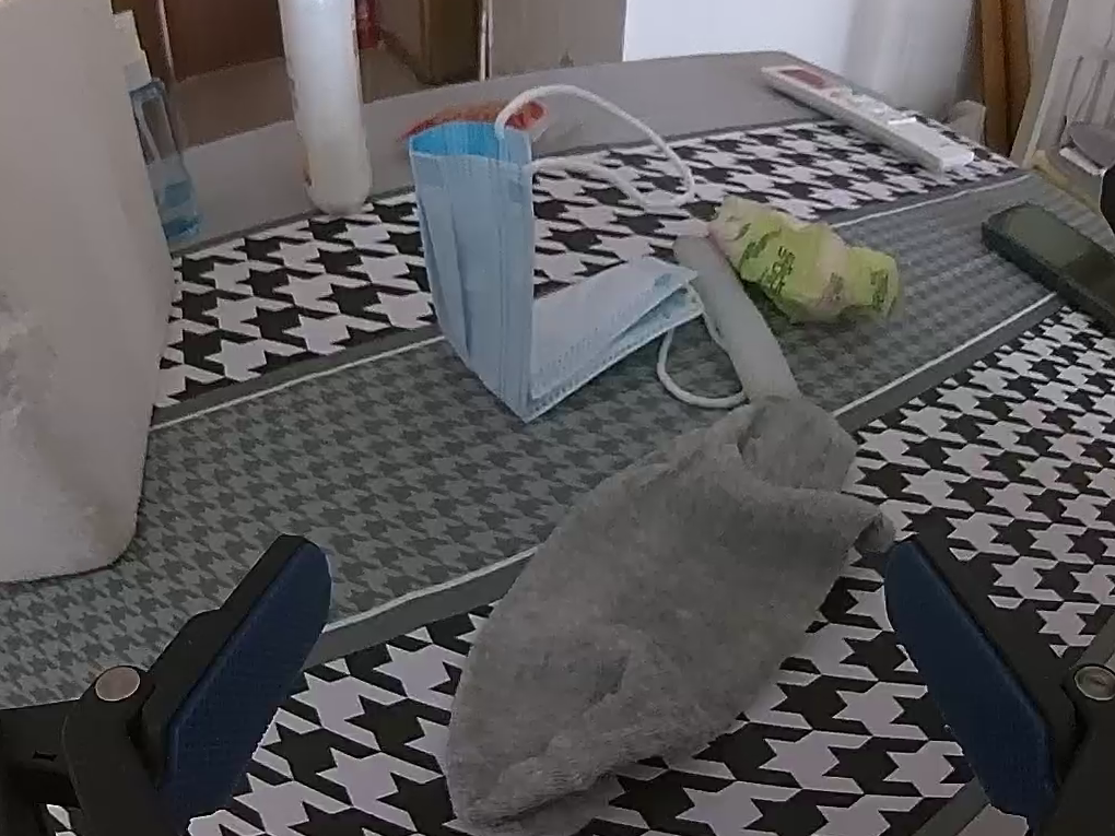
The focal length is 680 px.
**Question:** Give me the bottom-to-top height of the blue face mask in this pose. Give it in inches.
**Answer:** approximately 3.6 inches

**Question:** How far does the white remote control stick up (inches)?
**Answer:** approximately 0.8 inches

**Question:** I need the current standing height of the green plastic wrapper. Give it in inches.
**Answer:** approximately 1.3 inches

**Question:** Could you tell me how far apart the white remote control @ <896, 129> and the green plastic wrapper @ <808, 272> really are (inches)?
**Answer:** approximately 9.7 inches

